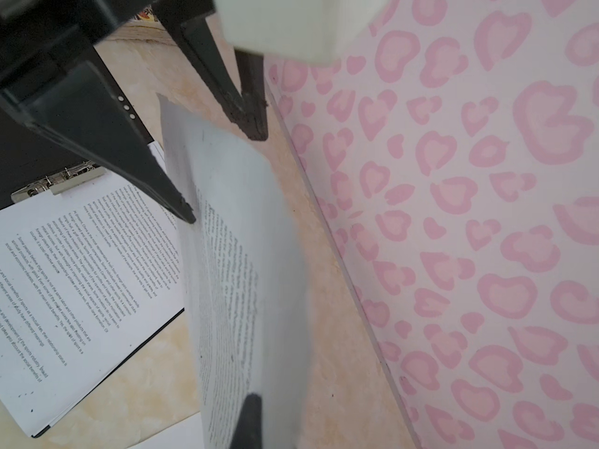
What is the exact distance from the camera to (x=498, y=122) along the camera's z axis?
48.1 centimetres

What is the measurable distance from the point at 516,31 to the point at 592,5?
0.219 ft

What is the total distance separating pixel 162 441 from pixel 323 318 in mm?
323

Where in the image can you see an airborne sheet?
(239, 264)

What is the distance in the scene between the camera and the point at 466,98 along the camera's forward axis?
1.631ft

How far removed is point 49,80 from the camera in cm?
9.1

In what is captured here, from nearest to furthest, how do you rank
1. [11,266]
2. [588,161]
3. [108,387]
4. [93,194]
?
[11,266]
[108,387]
[93,194]
[588,161]

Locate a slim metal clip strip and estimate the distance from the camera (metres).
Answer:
(60, 183), 0.357 metres

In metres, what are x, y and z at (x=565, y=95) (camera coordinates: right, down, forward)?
(0.320, -0.147, 0.435)

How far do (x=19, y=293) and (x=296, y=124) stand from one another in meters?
0.560

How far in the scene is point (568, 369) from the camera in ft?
1.627

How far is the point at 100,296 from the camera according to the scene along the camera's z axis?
0.354m

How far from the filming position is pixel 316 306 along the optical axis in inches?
23.07

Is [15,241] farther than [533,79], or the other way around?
[533,79]

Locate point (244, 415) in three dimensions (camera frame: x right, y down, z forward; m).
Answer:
(-0.015, 0.047, 0.080)

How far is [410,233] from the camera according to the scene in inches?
23.40

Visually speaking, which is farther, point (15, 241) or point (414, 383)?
point (414, 383)

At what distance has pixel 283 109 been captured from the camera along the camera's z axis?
0.708 metres

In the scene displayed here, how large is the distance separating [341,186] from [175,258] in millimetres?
367
